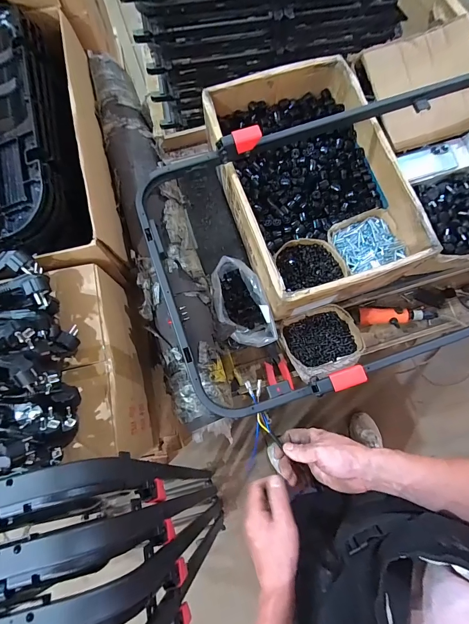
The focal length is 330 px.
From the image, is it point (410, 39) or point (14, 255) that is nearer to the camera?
point (14, 255)

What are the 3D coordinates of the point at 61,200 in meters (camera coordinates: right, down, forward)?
(-0.301, -0.195, 0.570)

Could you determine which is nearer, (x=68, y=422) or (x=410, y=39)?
(x=68, y=422)

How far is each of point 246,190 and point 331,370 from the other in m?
0.46

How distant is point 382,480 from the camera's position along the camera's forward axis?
0.46 m

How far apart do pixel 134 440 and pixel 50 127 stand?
0.58 m

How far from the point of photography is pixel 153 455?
2.482 feet

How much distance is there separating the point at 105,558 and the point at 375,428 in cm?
120.3

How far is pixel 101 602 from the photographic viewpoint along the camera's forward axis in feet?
1.32

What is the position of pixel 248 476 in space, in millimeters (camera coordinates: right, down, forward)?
(59, 683, 1362)

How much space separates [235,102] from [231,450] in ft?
4.01

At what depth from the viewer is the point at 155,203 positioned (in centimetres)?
65.3

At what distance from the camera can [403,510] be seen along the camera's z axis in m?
0.48

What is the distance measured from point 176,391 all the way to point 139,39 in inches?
54.59

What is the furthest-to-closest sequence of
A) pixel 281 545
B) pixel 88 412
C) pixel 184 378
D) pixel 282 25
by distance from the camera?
pixel 282 25, pixel 184 378, pixel 88 412, pixel 281 545

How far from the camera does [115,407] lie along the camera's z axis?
0.51 metres

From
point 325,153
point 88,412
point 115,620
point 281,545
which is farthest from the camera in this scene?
point 325,153

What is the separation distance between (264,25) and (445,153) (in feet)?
3.25

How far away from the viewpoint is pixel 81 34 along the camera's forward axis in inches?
28.01

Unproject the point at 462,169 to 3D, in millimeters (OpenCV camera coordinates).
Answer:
(587, -368, 845)

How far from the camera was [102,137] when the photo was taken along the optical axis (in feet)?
2.35

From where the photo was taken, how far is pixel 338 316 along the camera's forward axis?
2.539 feet

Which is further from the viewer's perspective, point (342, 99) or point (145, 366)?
point (342, 99)
